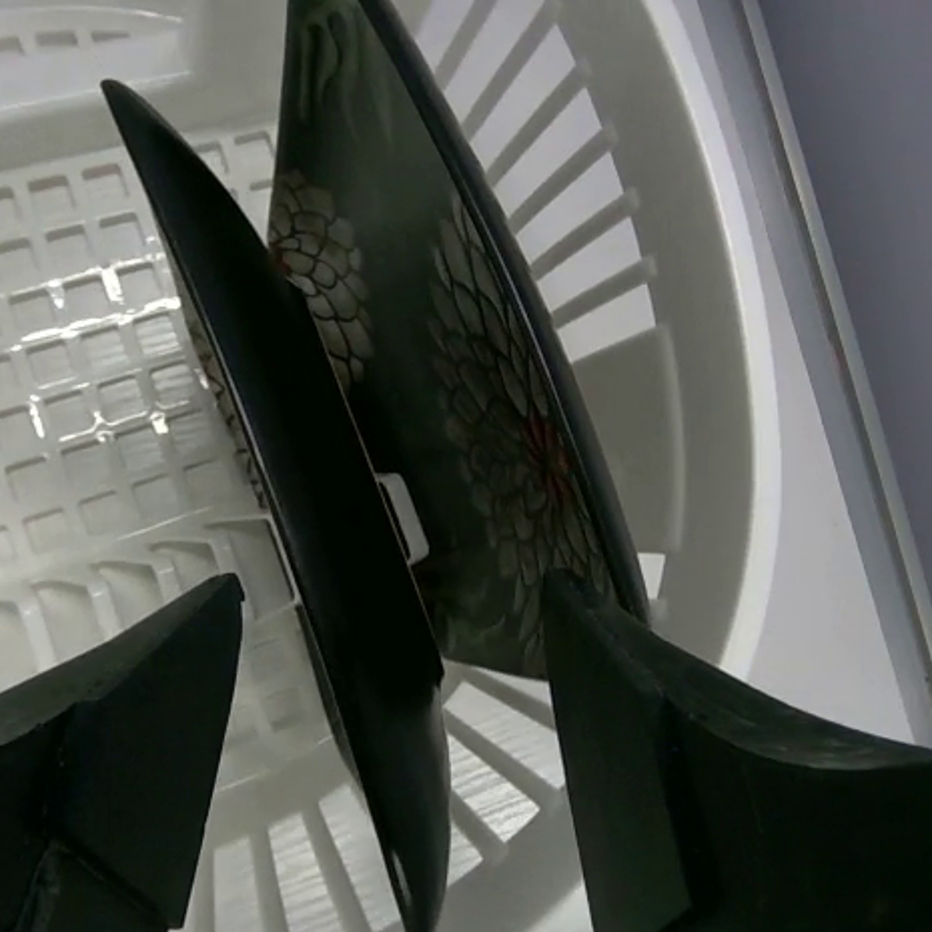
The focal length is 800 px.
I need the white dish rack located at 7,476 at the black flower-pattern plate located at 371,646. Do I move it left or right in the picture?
Right

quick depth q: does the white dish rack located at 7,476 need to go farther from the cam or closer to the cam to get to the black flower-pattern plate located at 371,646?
Closer

